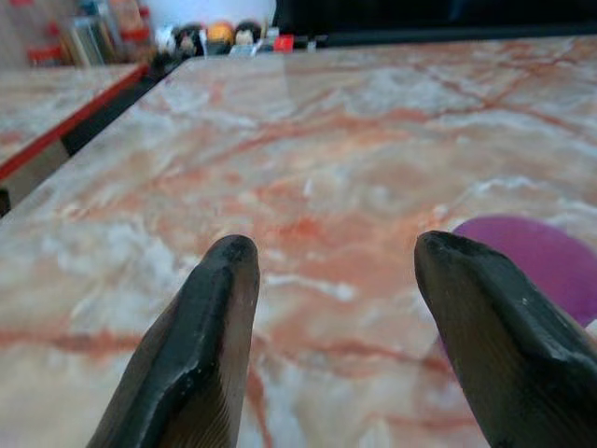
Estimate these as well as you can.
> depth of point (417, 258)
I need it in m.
0.106 metres
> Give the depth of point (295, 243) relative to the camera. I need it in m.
0.334 metres
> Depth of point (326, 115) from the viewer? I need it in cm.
54.0 centimetres
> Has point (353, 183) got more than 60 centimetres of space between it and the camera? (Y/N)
N
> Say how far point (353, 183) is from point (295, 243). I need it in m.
0.106 metres
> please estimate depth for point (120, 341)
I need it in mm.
271 millimetres
